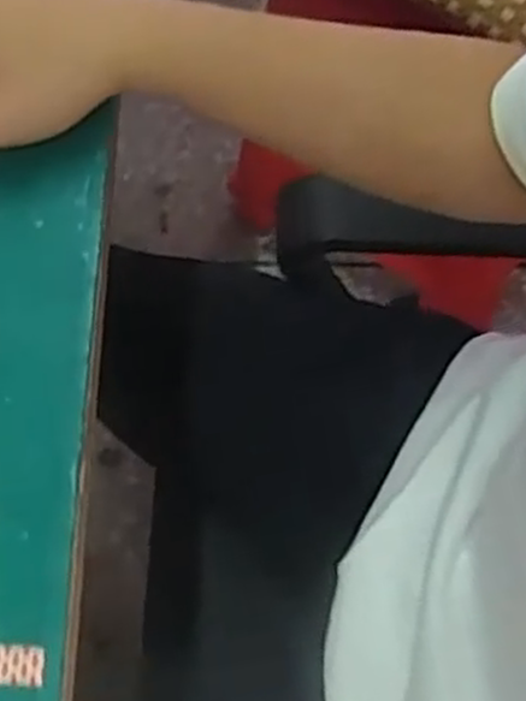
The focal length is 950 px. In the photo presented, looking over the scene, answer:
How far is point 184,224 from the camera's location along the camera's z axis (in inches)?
50.43

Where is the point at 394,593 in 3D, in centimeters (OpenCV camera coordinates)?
(6.6, 12.2, 49.2)

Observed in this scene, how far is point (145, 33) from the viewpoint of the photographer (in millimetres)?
406

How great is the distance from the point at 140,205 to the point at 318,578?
0.711 metres

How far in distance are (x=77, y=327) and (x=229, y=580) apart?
351 millimetres

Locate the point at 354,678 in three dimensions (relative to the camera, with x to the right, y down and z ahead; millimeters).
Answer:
(46, 167, 497)

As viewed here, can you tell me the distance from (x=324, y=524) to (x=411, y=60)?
36.6cm

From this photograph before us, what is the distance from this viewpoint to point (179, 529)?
702 millimetres

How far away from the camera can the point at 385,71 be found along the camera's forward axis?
0.444 m

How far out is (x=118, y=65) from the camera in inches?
15.85

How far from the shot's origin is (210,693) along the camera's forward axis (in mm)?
669

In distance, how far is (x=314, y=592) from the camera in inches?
27.20

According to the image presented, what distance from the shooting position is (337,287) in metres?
0.678

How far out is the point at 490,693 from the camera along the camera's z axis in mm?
434

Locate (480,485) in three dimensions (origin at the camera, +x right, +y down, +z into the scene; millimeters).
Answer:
(106, 65, 476)

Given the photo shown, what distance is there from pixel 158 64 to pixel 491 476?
252 millimetres
